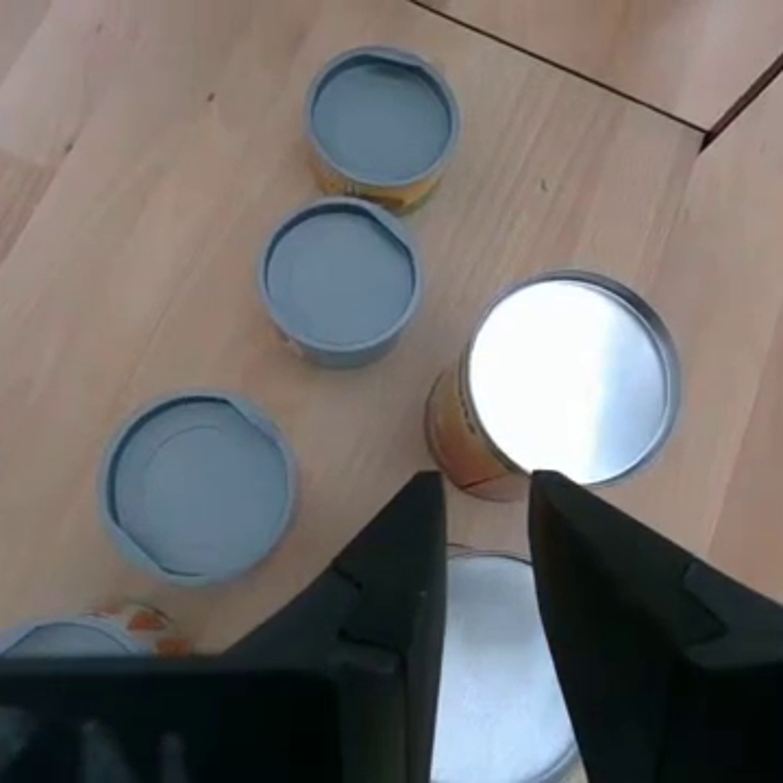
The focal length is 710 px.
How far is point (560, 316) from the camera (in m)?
0.217
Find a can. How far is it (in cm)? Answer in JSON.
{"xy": [381, 118], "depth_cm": 29.8}
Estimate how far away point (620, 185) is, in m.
0.336
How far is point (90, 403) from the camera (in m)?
0.329
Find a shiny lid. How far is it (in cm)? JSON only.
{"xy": [503, 729], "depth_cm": 19.2}
